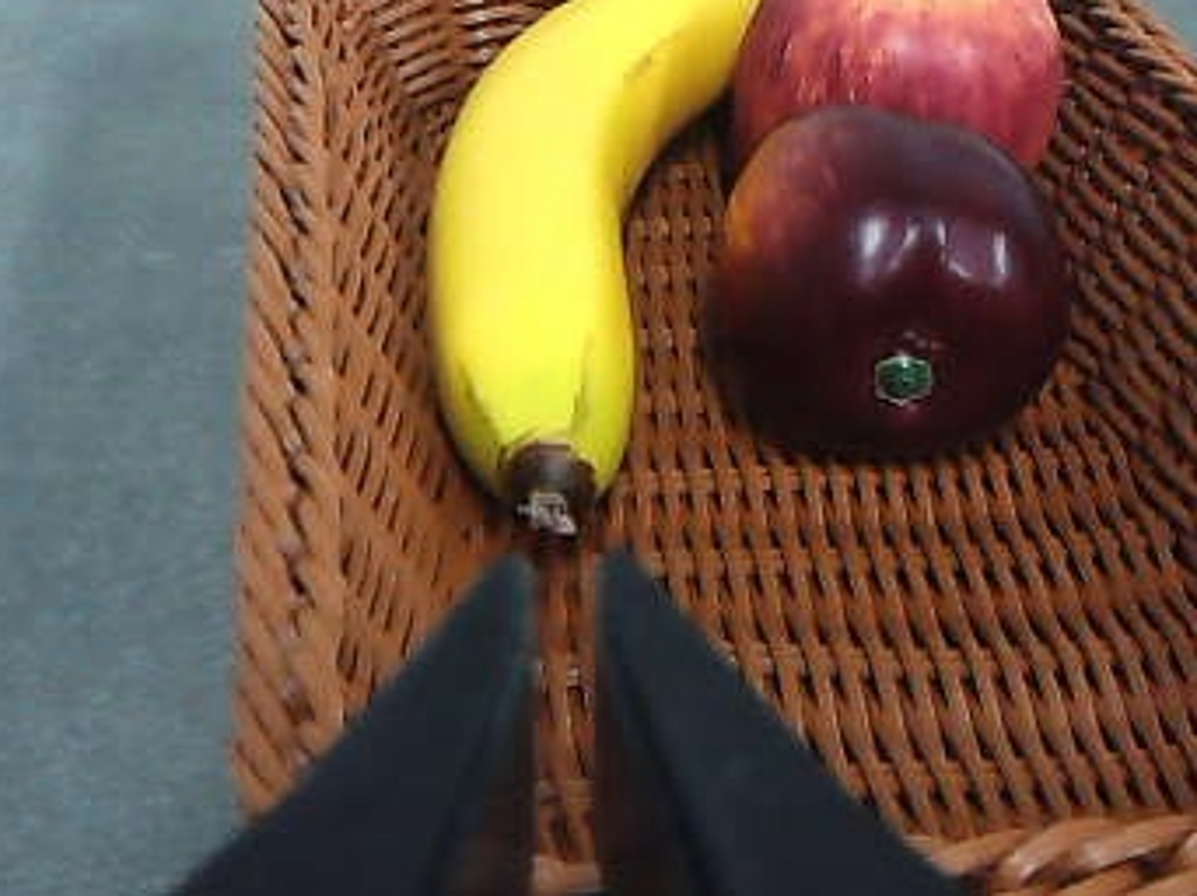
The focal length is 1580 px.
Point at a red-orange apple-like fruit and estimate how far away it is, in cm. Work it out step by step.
Pixel: (897, 29)
Edge pixels: (747, 35), (1059, 39)
Size in pixels = sqrt((1059 - 747)**2 + (39 - 35)**2) = 312 px
Physical size ~ 6.5 cm
Distance from the camera = focal length * physical size / size in pixels = 1580 * 6.5 / 312 = 32.9 cm
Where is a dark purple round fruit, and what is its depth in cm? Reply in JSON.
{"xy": [890, 274], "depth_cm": 27.4}
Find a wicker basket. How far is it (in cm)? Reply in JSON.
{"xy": [369, 432], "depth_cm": 23.8}
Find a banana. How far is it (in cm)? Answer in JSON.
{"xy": [558, 201], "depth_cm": 29.6}
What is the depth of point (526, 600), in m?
0.113
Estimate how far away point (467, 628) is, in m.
0.107
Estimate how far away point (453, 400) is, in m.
0.260
